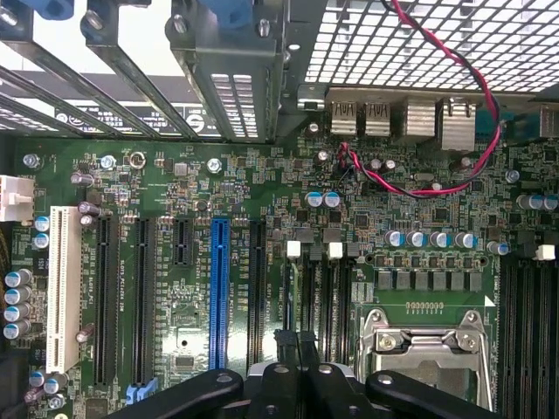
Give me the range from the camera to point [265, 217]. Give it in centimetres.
The camera is 19.3 cm from point [265, 217].
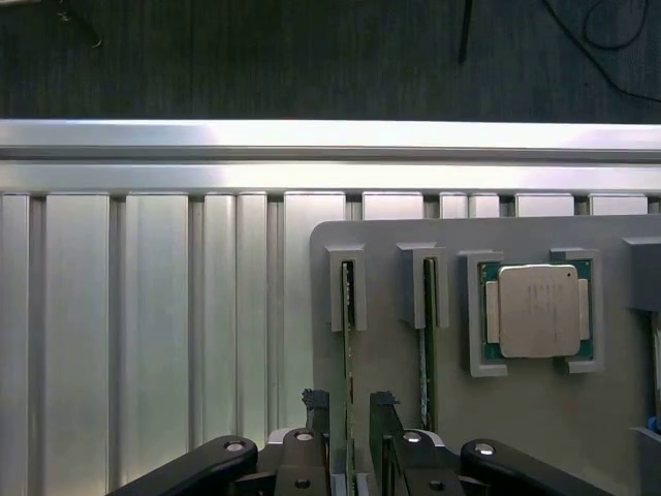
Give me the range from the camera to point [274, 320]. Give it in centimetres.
The camera is 20.5 cm from point [274, 320].
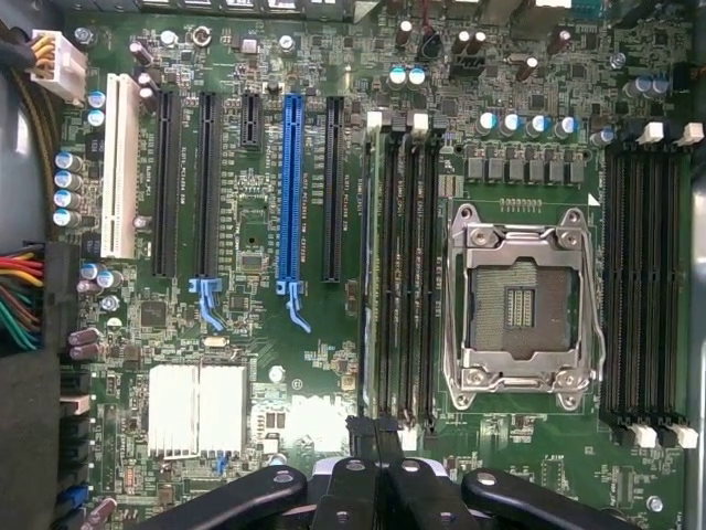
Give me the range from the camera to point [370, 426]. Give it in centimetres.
The camera is 13.1 cm from point [370, 426].
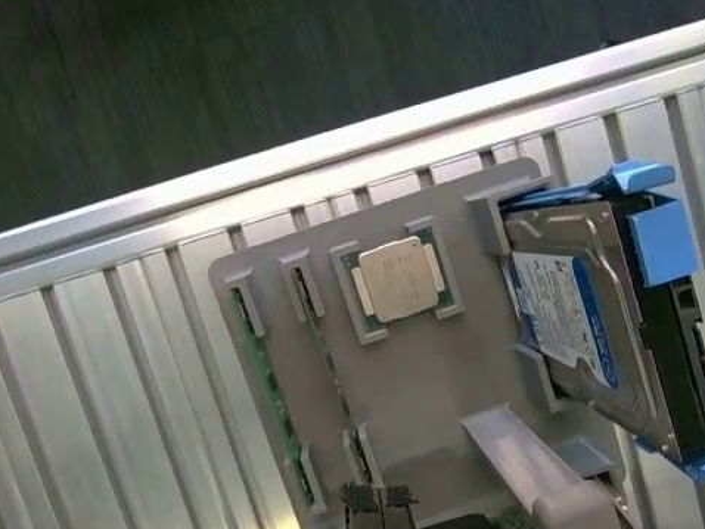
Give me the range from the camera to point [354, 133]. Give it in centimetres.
The camera is 35.3 cm from point [354, 133].
